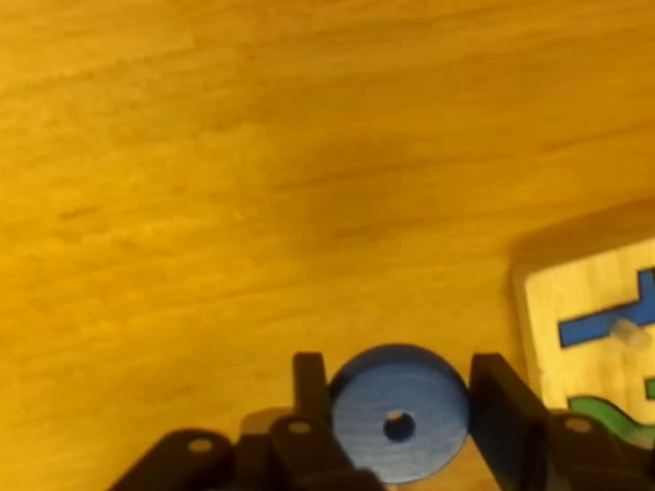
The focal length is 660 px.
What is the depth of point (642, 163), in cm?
20.0
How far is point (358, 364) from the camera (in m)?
0.155
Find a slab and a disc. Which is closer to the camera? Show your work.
Slab: pixel (586, 374), depth ≈ 21.2 cm
Disc: pixel (371, 424), depth ≈ 15.3 cm
Compare the depths: 15.3 < 21.2
Closer: disc
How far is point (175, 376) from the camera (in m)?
0.218
